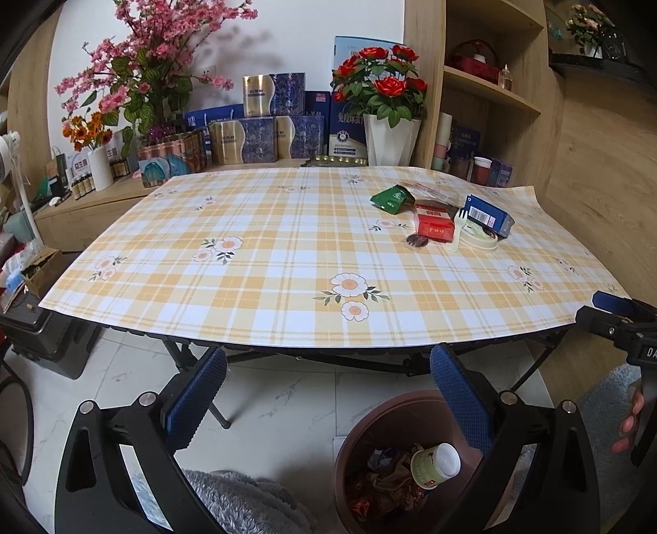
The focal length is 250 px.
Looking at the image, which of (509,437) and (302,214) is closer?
(509,437)

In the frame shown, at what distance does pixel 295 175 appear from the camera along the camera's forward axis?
1.903ft

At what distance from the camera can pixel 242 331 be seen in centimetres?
21.4

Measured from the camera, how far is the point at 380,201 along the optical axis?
1.402 feet

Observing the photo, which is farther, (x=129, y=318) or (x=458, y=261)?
(x=458, y=261)

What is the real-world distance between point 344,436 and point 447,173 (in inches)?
34.19

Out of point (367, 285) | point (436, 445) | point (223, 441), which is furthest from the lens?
point (223, 441)

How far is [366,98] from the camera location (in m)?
0.561

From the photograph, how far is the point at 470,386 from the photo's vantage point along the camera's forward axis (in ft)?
0.235

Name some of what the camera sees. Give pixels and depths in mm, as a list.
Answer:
- checked tablecloth [267,279]: 272 mm
- cream plastic fork [458,230]: 361 mm
- round lid [478,240]: 343 mm
- blue carton [489,215]: 357 mm
- brown bin [394,464]: 336 mm
- red carton [434,225]: 344 mm

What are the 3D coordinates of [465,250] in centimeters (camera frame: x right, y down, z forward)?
(21.3, -3.5, 34.6)

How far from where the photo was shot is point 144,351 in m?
0.693

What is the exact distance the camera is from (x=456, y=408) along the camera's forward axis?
76 millimetres

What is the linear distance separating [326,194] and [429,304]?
31.8 cm

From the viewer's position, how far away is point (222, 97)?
81.6cm

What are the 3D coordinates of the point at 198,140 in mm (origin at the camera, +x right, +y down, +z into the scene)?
(-440, -453, 698)

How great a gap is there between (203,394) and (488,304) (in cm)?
29.5

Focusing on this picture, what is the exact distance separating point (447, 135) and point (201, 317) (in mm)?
799
